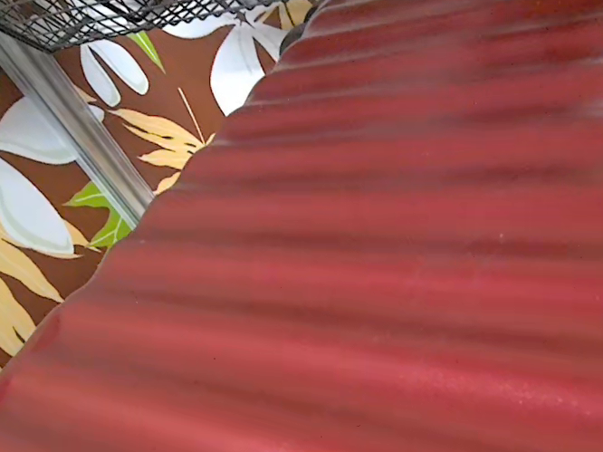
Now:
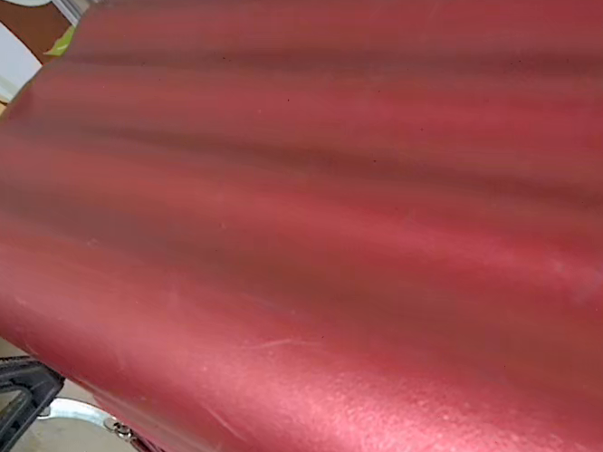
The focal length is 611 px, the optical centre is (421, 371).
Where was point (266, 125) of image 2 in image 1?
[278, 357]
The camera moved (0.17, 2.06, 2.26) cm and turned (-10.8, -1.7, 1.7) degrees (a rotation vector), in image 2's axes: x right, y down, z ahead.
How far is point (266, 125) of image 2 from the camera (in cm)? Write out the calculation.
Same point in image 1: (278, 357)
Lens distortion: small, but non-square pixels can throw off triangulation
Estimated depth ≈ 14.8 cm
